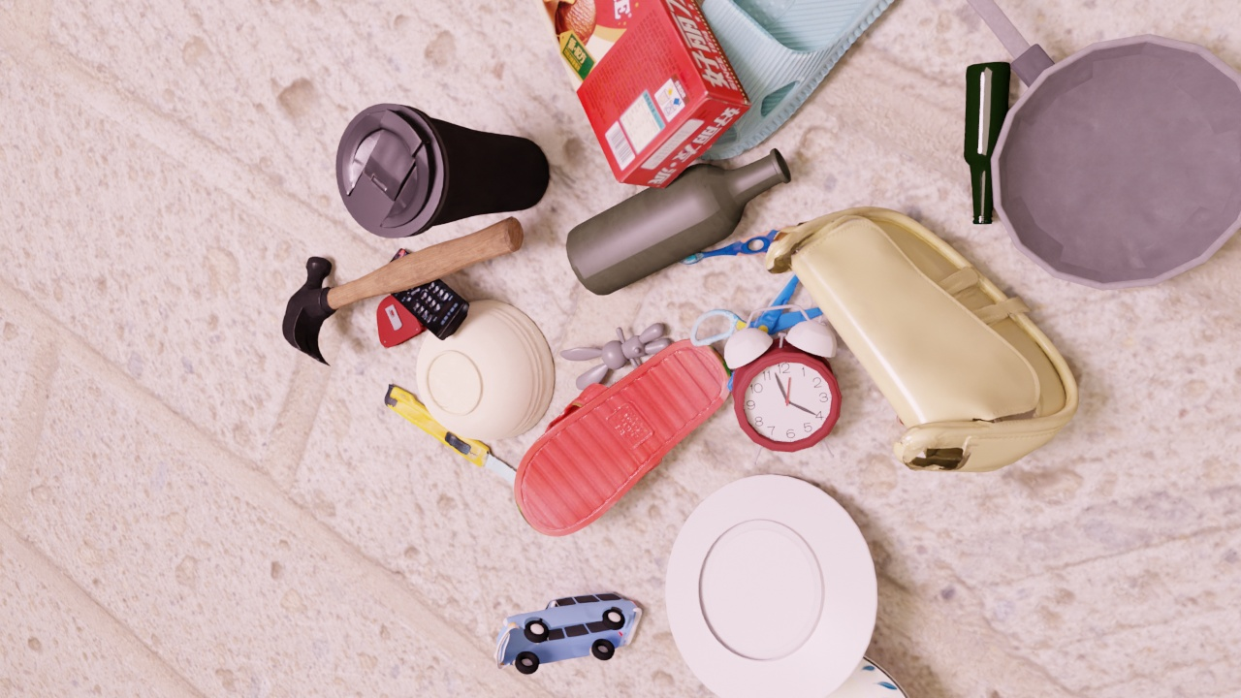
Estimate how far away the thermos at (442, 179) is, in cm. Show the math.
Edge pixels: (339, 144), (541, 199)
True span across the line of sight ≈ 18.7 cm
Span in the image = √((541 - 339)² + (199 - 144)²) = 209 px
Focal length ≈ 890 px
Depth = focal length · true span / span in the image = 890 · 18.7 / 209 = 79.6 cm
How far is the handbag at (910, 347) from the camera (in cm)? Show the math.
Edge pixels: (837, 211), (1012, 463)
True span across the line of sight ≈ 23.5 cm
Span in the image = √((1012 - 837)² + (463 - 211)²) = 307 px
Depth = focal length · true span / span in the image = 890 · 23.5 / 307 = 68.1 cm
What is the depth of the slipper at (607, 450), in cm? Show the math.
Edge pixels: (524, 519), (710, 347)
True span across the line of sight ≈ 24.4 cm
Span in the image = √((710 - 524)² + (519 - 347)²) = 253 px
Depth = focal length · true span / span in the image = 890 · 24.4 / 253 = 85.8 cm
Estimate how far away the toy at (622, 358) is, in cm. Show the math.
Edge pixels: (575, 382), (673, 342)
True span across the line of sight ≈ 10.3 cm
Span in the image = √((673 - 575)² + (382 - 342)²) = 106 px
Depth = focal length · true span / span in the image = 890 · 10.3 / 106 = 86.5 cm
